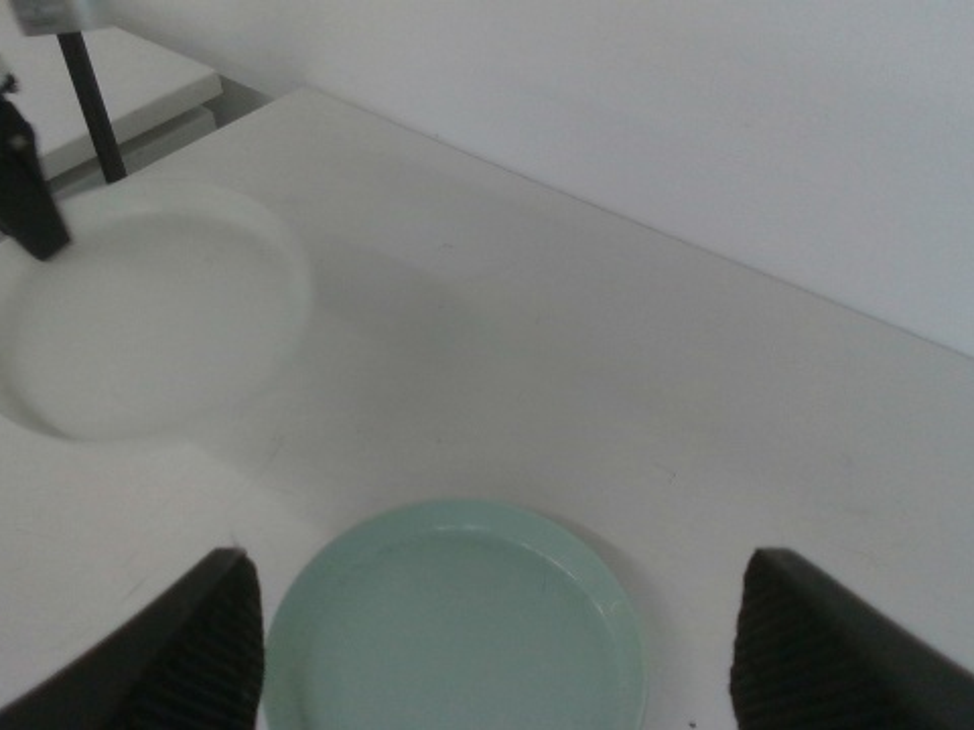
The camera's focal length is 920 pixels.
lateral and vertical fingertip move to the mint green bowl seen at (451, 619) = 1.0 cm to the left / 22.2 cm down.
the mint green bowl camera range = 48.4 cm.
